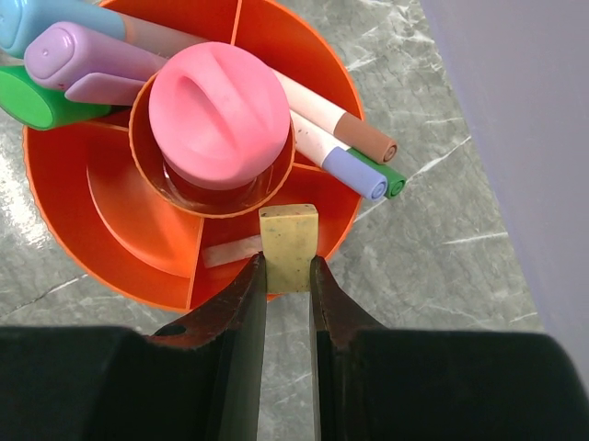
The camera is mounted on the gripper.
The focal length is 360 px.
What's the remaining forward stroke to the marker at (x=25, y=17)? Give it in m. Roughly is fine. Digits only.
0.04

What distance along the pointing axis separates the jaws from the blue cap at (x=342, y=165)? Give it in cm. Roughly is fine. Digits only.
4

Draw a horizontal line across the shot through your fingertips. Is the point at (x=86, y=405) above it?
no

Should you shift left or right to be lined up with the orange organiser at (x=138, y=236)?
left

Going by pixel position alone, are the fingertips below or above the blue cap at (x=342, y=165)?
below

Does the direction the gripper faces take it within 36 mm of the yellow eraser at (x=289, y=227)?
yes

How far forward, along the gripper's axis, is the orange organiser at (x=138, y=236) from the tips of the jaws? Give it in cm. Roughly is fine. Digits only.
5

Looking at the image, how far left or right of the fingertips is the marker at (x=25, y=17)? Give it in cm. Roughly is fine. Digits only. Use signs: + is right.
-8

